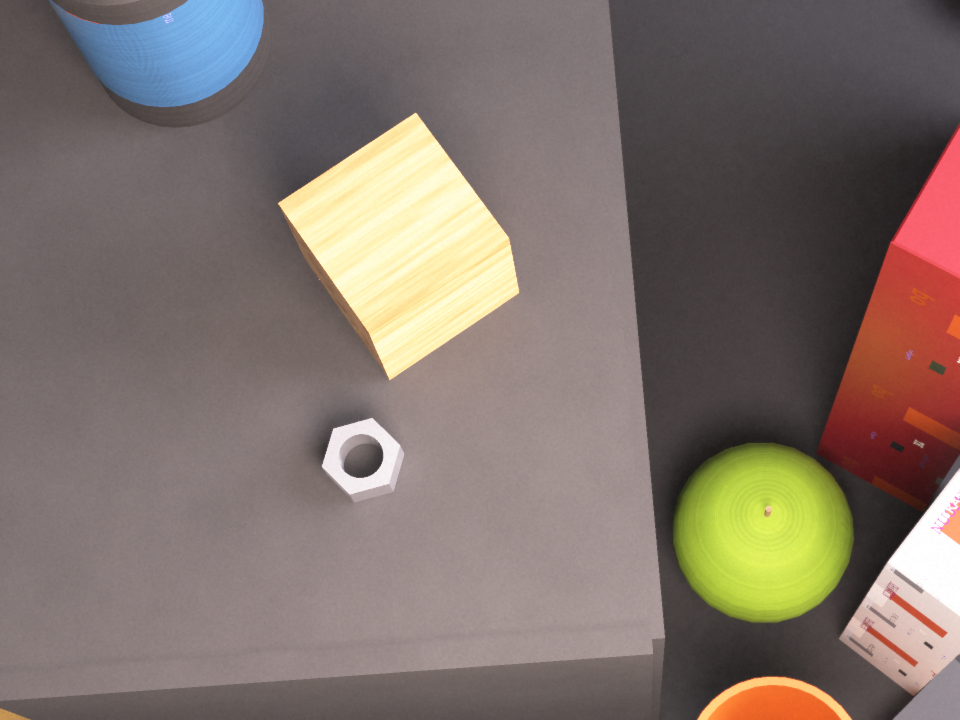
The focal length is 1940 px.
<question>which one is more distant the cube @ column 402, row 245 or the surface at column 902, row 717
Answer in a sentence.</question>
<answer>Between the cube @ column 402, row 245 and the surface at column 902, row 717, the greater distance from the camera belongs to the surface at column 902, row 717.</answer>
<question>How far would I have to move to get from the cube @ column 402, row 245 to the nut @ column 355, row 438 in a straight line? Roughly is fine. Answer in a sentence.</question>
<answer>Measured point to point, the cube @ column 402, row 245 and the nut @ column 355, row 438 are 2 in apart.</answer>
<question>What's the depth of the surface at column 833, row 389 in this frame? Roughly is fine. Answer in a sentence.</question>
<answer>Measured from the camera, the surface at column 833, row 389 is 34 in away.</answer>
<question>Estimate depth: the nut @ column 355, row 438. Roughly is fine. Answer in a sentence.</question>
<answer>The camera sees the nut @ column 355, row 438 at a depth of 21 in.</answer>
